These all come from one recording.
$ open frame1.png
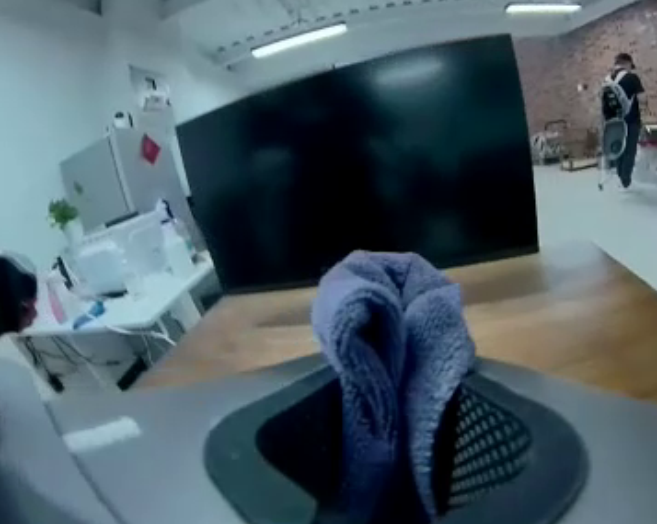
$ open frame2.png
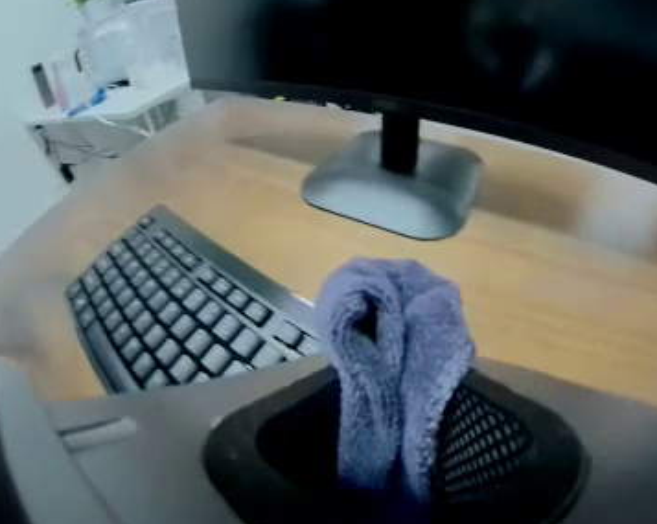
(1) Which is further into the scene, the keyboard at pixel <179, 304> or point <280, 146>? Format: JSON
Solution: {"result": "point <280, 146>"}
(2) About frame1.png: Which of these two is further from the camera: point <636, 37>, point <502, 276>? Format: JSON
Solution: {"result": "point <636, 37>"}
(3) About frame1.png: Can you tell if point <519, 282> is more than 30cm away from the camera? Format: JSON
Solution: {"result": true}
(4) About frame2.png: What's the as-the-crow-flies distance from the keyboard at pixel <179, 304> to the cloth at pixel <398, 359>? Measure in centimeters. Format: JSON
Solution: {"result_cm": 18}
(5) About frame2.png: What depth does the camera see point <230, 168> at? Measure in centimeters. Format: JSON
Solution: {"result_cm": 37}
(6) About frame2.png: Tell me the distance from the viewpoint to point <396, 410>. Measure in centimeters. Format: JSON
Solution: {"result_cm": 8}
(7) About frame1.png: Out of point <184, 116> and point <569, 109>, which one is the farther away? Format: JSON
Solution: {"result": "point <569, 109>"}
